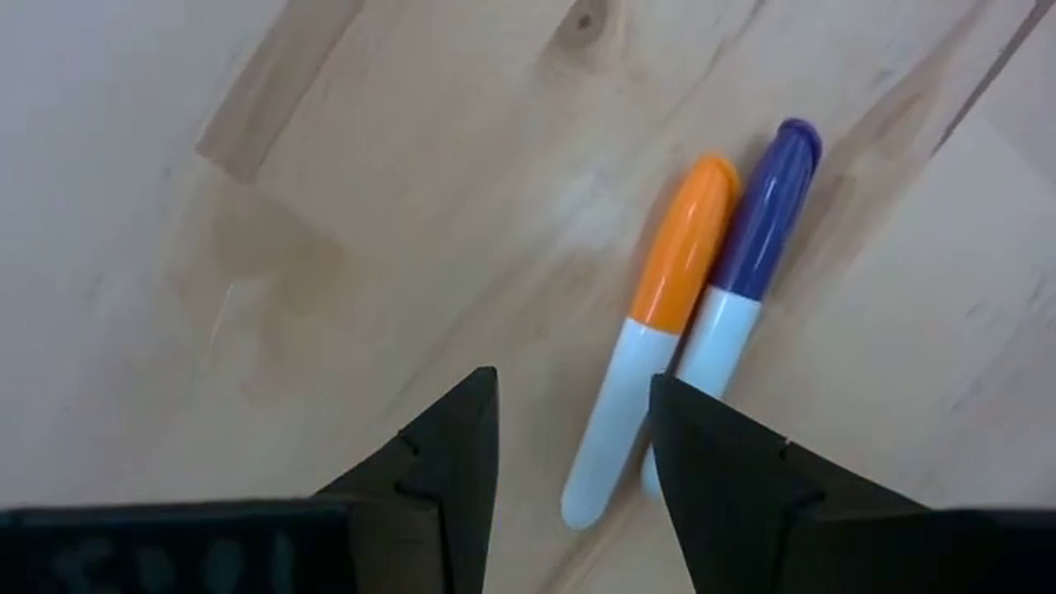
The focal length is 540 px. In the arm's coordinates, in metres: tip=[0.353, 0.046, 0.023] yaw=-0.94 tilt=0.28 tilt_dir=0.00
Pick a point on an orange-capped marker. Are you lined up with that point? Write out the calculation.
Orange-capped marker: pixel (650, 337)
Spot straight below the gripper: (566, 377)
Error right in the picture ≈ 0.015 m
Error up in the picture ≈ 0.010 m
Picture right, in the arm's axes = (cos(yaw), sin(yaw)) = (cos(-0.94), sin(-0.94)) = (0.590, -0.808)
Picture up, in the arm's axes = (-sin(yaw), cos(yaw)) = (0.808, 0.590)
Move = error right × picture right + error up × picture up = 0.015 × (0.590, -0.808) + 0.010 × (0.808, 0.590) = (0.017, -0.006) m
Goal = tip + move = (0.353, 0.046) + (0.017, -0.006) = (0.370, 0.040) m
Length of the move = √(0.017² + (-0.006)²) = 0.018 m
Lined up (within 0.02 m)? 0.018 < 0.02, so yes
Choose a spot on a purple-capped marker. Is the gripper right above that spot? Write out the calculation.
Purple-capped marker: pixel (744, 263)
Spot straight below the gripper: (566, 377)
Error right in the picture ≈ 0.034 m
Error up in the picture ≈ 0.026 m
Picture right, in the arm's axes = (cos(yaw), sin(yaw)) = (cos(-0.94), sin(-0.94)) = (0.590, -0.808)
Picture up, in the arm's axes = (-sin(yaw), cos(yaw)) = (0.808, 0.590)
Move = error right × picture right + error up × picture up = 0.034 × (0.590, -0.808) + 0.026 × (0.808, 0.590) = (0.041, -0.012) m
Goal = tip + move = (0.353, 0.046) + (0.041, -0.012) = (0.394, 0.034) m
Length of the move = √(0.041² + (-0.012)²) = 0.043 m
Lined up (within 0.02 m)? 0.043 ≥ 0.02, so no
